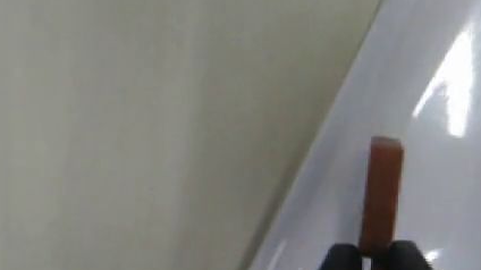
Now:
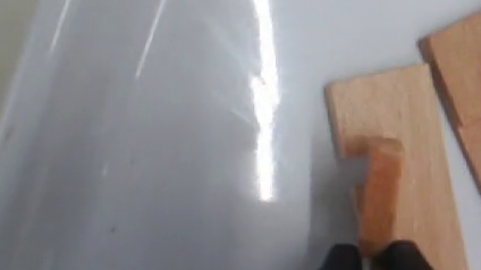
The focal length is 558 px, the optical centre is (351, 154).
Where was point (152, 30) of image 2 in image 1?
out of view
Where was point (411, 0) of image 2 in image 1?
out of view
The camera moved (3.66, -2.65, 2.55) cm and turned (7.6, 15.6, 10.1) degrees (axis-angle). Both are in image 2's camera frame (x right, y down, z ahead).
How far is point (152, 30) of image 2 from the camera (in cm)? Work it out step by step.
In image 1: out of view, so can't triangulate
Depth by eye ~ 12.6 cm
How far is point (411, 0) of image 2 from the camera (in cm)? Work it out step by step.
In image 1: out of view, so can't triangulate
Depth by eye ~ 14.4 cm
